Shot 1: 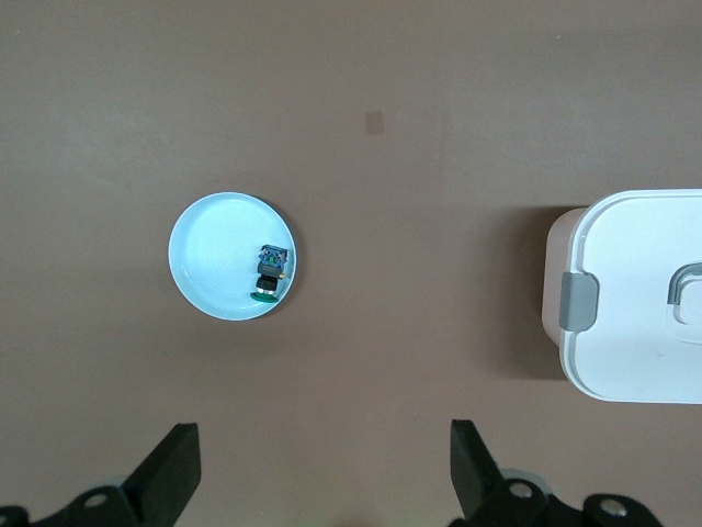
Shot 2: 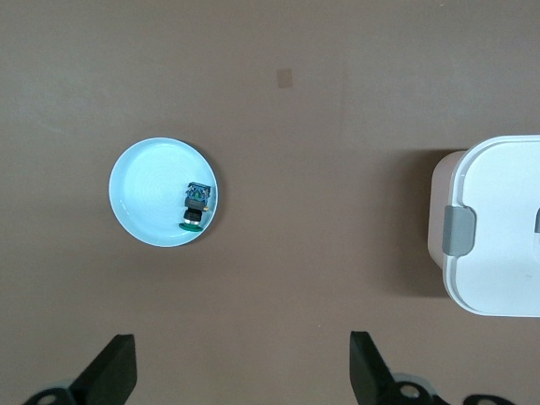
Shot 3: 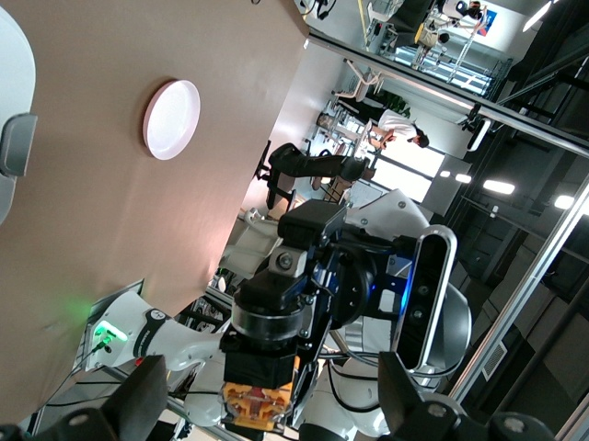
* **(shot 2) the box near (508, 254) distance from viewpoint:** 18.1 in
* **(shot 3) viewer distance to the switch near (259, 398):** 7.0 in
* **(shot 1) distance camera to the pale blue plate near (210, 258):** 24.3 in
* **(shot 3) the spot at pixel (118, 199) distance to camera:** 29.9 in
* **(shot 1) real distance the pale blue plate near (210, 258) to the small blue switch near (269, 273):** 3.9 in
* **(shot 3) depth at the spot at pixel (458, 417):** 4.0 in
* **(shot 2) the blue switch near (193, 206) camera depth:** 23.2 in
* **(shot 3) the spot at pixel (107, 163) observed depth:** 26.9 in
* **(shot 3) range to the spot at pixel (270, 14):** 39.9 in
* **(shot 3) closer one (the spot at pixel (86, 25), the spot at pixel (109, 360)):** the spot at pixel (86, 25)
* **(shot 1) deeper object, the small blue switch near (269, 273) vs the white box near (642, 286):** the small blue switch
